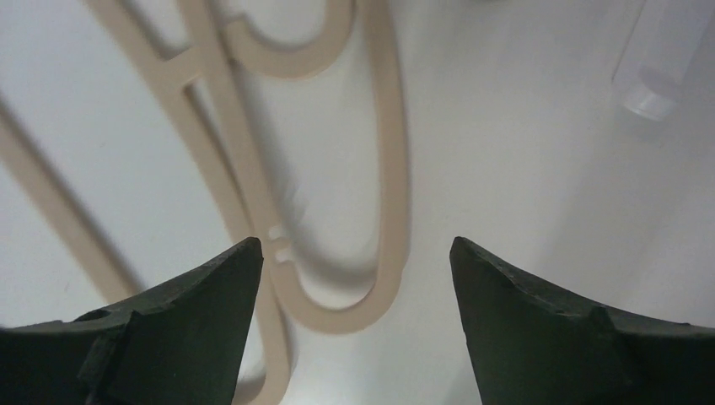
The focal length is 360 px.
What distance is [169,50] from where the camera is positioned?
0.21 metres

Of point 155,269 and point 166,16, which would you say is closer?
point 166,16

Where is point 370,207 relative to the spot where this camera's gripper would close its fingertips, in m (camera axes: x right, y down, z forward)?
(0.008, -0.014, 0.087)

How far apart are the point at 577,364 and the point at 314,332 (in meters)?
0.20

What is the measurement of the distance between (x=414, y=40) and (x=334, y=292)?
168 mm

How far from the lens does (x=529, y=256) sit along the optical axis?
0.814ft

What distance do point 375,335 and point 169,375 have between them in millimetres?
190

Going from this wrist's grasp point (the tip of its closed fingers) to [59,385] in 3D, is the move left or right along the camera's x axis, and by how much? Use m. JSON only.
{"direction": "left", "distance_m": 0.042}

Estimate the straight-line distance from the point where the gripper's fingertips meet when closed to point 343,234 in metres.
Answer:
0.09

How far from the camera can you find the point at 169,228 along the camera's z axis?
0.23 metres

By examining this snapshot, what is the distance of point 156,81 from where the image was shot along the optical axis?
21.5 centimetres

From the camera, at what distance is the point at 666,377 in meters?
0.05

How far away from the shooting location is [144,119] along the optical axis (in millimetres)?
220

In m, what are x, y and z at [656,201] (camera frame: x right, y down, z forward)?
(0.203, -0.001, 0.247)

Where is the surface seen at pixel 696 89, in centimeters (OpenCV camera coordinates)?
(22.1, -7.4, 23.7)

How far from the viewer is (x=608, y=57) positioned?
0.23 metres

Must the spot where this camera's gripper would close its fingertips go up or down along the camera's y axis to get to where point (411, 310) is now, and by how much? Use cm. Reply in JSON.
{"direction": "down", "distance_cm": 5.7}

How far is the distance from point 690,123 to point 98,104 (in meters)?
0.38

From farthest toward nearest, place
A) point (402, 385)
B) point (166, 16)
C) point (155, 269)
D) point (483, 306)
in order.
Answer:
point (402, 385) → point (155, 269) → point (166, 16) → point (483, 306)

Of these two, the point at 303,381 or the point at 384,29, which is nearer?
the point at 384,29

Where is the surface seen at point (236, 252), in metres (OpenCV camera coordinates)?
(-0.042, 0.017, 0.122)

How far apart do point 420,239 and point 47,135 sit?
0.785 feet

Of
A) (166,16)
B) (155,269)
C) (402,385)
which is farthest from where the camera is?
(402,385)

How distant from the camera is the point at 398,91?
22.5 centimetres

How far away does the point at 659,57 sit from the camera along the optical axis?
0.21m

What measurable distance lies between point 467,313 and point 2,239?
0.918ft

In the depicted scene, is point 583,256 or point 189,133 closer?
point 189,133
